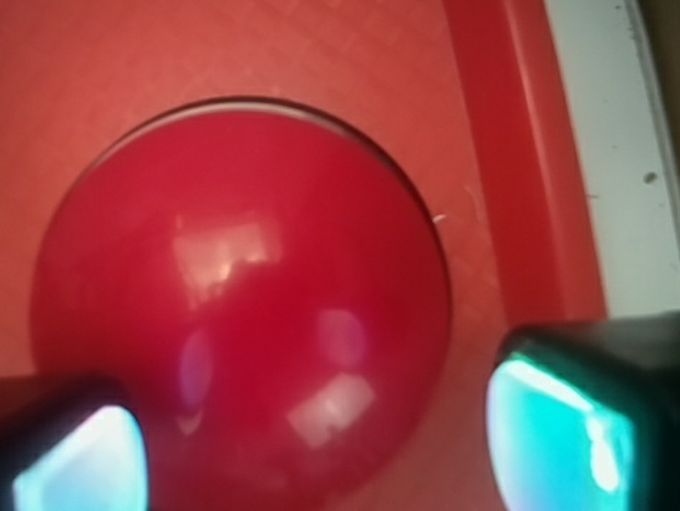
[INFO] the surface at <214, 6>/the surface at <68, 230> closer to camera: the surface at <68, 230>
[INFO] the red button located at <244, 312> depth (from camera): 74 millimeters
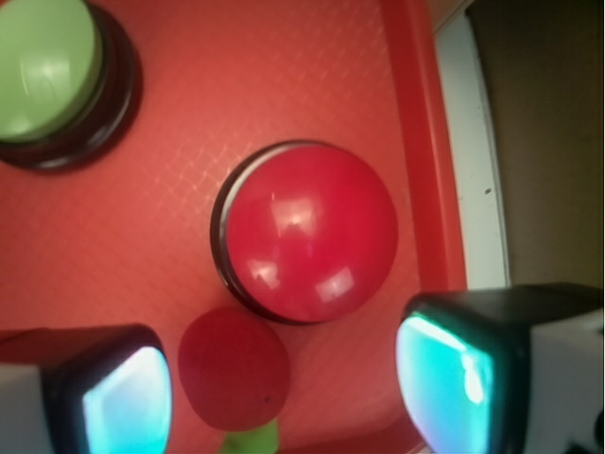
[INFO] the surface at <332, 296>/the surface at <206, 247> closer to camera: the surface at <332, 296>
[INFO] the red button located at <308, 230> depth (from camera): 118 millimeters
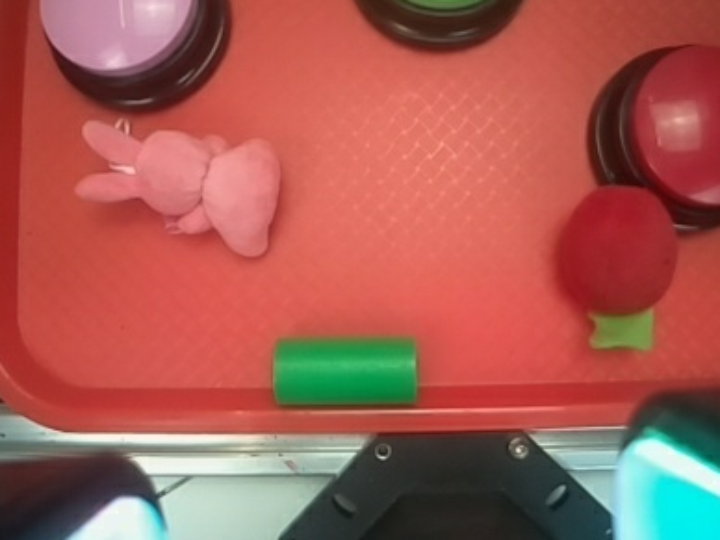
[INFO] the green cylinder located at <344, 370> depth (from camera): 257 millimeters
